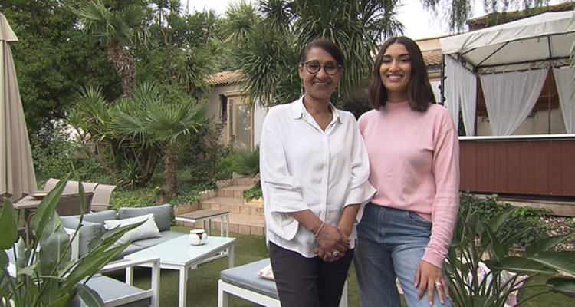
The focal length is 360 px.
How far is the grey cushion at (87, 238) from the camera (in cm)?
374.4
